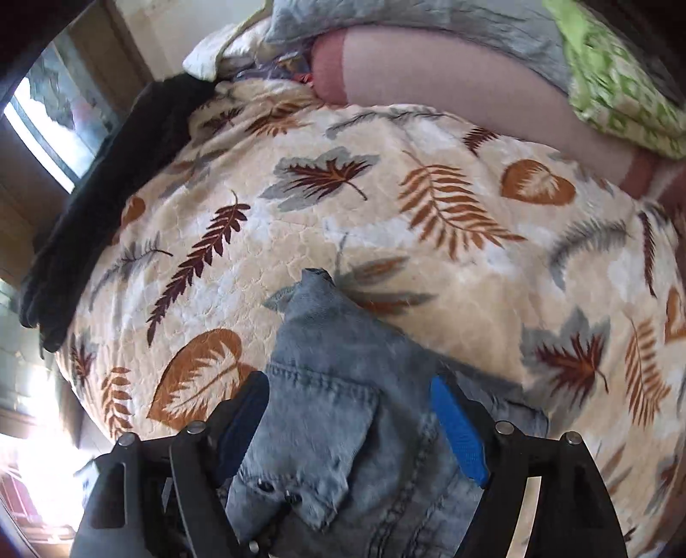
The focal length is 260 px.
**distance pixel column 433, row 300 and pixel column 374, row 99
[cm] A rough figure will do.**
Approx. 43 centimetres.

**Camera-to-pixel column 374, row 99 range in cm? A rough figure will do.**
Approx. 41 centimetres.

**Report the depth value at pixel column 433, row 300. [cm] A rough figure will do.**
Approx. 24 centimetres.

**Please compute the straight-line distance between pixel column 511, row 138 and pixel column 515, row 140. [cm] A rough figure will do.**
Approx. 1 centimetre.

**Find the distance between pixel column 540, row 186 and the camera. [cm] A rough figure will do.**
Approx. 28 centimetres.

**Depth estimate for pixel column 515, row 140, please. [cm] A rough figure will do.**
Approx. 34 centimetres.

**So which is further, pixel column 511, row 138 or pixel column 336, row 378?**
Pixel column 511, row 138.

